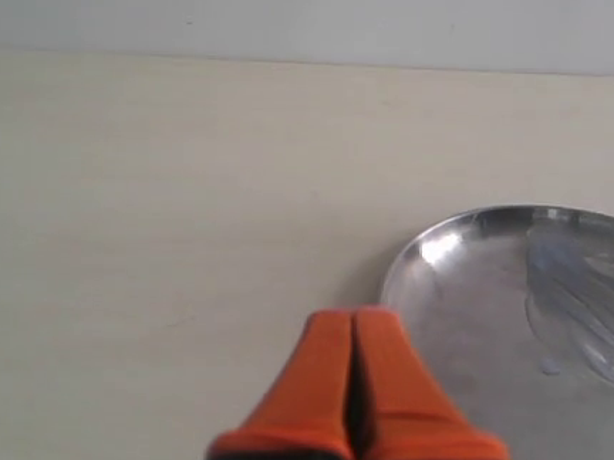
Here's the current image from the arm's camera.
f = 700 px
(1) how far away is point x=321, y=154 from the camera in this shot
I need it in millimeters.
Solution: About 533 millimeters.
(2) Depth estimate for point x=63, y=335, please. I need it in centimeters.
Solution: About 36.6 centimeters.
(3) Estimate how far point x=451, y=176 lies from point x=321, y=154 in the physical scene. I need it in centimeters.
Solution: About 10.0 centimeters.
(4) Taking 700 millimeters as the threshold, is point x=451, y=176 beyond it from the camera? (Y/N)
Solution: N.
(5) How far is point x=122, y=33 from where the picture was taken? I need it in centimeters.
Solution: About 64.0 centimeters.
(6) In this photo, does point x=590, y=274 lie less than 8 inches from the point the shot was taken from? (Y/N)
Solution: N.
